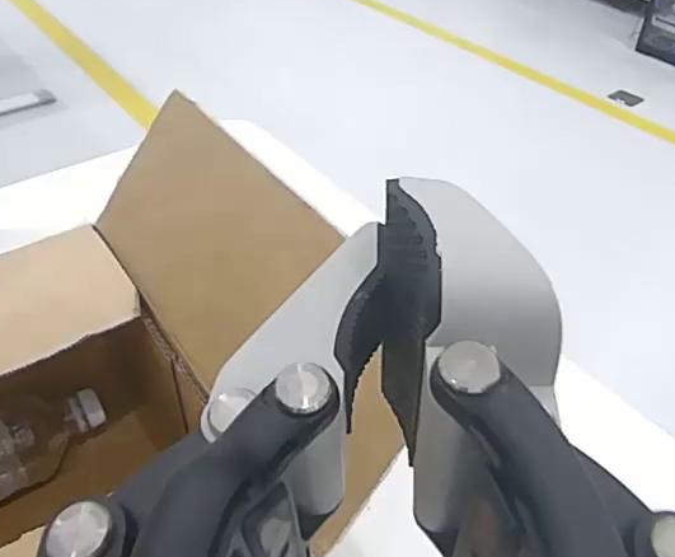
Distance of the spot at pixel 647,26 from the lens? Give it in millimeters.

2516

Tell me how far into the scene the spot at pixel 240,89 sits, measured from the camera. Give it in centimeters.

218.8

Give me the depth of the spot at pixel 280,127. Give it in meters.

2.011

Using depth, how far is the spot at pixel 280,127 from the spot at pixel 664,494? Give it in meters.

1.738

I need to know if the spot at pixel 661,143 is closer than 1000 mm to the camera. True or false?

false

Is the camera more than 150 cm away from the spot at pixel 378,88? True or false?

true

